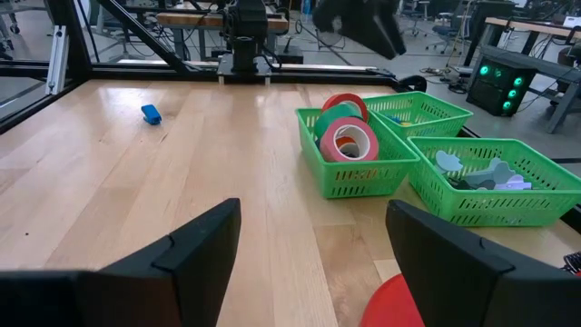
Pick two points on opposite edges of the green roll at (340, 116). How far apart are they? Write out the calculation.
True size: about 6.1 cm
Edges: (314, 128), (358, 108)
Size in the image = sqrt((358 - 314)^2 + (128 - 108)^2) = 48 px
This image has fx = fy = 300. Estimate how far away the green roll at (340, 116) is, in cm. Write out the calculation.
Distance = focal length * true size / size in the image = 300 * 6.1 / 48 = 38.1 cm
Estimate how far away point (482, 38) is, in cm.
307.2
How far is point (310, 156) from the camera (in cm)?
37.6
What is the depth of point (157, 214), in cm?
30.3
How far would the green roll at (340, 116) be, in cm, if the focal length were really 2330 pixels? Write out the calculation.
Distance = focal length * true size / size in the image = 2330 * 6.1 / 48 = 296.1 cm
